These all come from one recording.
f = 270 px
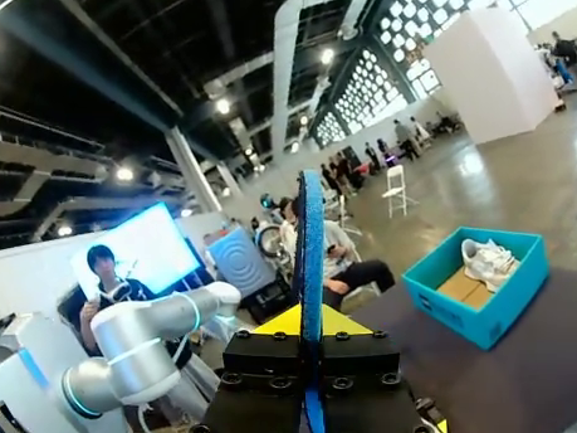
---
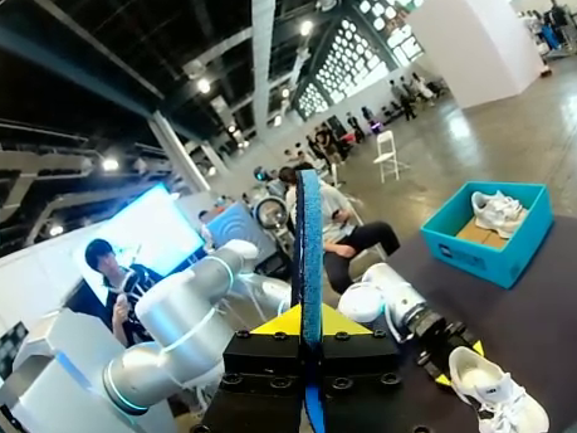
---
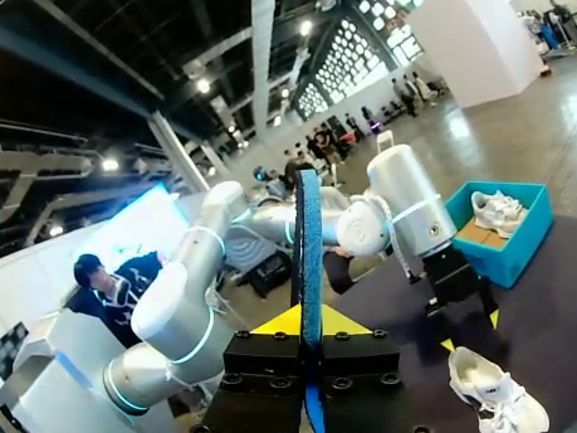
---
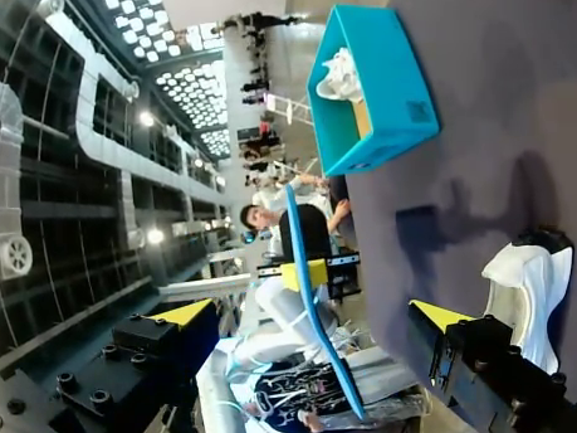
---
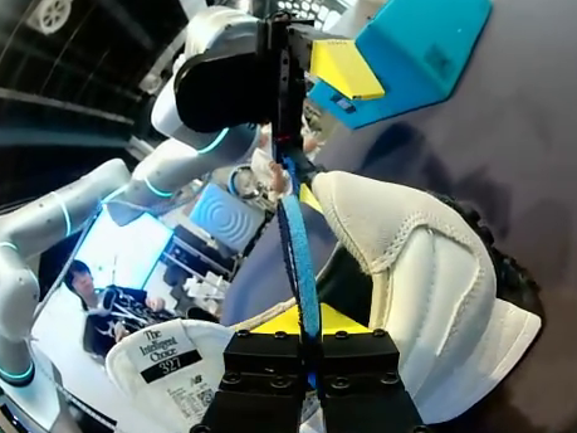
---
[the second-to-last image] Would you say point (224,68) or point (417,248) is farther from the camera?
point (224,68)
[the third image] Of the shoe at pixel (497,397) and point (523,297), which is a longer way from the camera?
point (523,297)
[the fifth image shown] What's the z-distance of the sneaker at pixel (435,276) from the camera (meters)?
0.08 m
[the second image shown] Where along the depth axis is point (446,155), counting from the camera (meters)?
3.54 m
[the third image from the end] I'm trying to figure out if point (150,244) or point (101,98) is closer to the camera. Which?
point (150,244)
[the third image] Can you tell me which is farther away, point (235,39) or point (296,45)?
point (296,45)
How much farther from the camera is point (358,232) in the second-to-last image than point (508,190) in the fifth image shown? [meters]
0.82 m
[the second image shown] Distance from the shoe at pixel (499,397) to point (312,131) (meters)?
7.44 m
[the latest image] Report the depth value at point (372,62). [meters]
0.31 m
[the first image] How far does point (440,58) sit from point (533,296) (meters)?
6.13 m
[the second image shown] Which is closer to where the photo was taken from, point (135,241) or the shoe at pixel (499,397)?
the shoe at pixel (499,397)
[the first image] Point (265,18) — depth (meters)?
4.55 m
